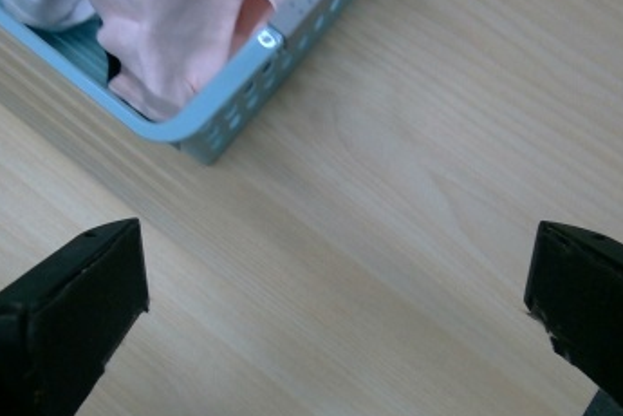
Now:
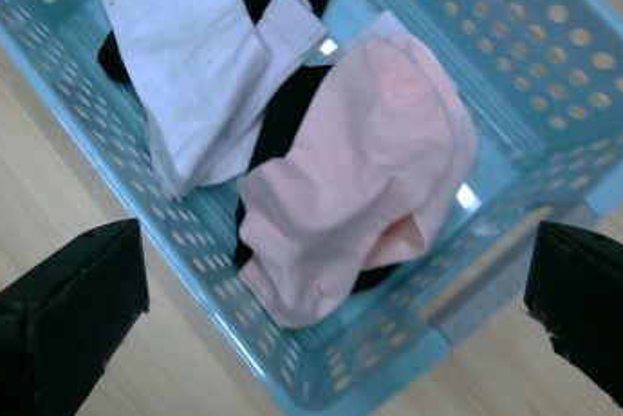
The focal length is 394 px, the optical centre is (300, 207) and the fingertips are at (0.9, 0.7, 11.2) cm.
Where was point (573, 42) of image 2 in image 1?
out of view
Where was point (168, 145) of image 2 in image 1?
out of view
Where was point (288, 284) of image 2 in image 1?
[150, 70]
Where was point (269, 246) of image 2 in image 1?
[124, 37]
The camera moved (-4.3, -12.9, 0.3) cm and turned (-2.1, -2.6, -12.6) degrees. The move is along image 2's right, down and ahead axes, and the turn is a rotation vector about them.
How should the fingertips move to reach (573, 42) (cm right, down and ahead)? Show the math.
Match in image 1: out of view, so can't triangulate
Depth ≈ 18.2 cm
Right of the camera = (x - centre x) · depth / focal length = (573 - 300) · 18.2 / 394 = 12.6 cm
Down from the camera = (y - centre y) · depth / focal length = (42 - 207) · 18.2 / 394 = -7.6 cm
From the fingertips = (right, down, depth) - fingertips = (12.6, -7.6, 18.2) - (0.9, 0.7, 11.2) = (11.7, -8.3, 7.0) cm
Between the fingers? no
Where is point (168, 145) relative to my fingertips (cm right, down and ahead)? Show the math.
Match in image 1: out of view, so can't triangulate
Depth ≈ 21.2 cm
Right of the camera = (x - centre x) · depth / focal length = (168 - 300) · 21.2 / 394 = -7.1 cm
Down from the camera = (y - centre y) · depth / focal length = (145 - 207) · 21.2 / 394 = -3.3 cm
From the fingertips = (right, down, depth) - fingertips = (-7.1, -3.3, 21.2) - (0.9, 0.7, 11.2) = (-8.0, -4.0, 10.0) cm
Between the fingers? no
